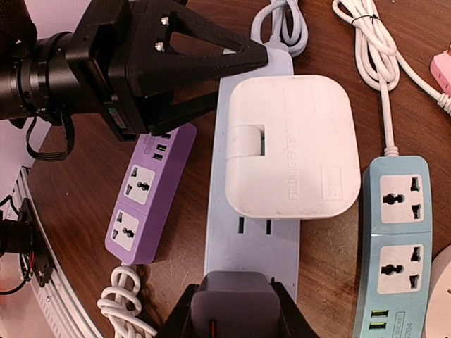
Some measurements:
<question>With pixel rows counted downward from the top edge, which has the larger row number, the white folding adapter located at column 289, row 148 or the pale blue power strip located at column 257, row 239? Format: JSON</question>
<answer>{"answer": "the pale blue power strip"}</answer>
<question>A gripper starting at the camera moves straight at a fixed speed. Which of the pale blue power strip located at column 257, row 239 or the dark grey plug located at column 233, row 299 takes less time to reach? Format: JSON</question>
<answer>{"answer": "the dark grey plug"}</answer>
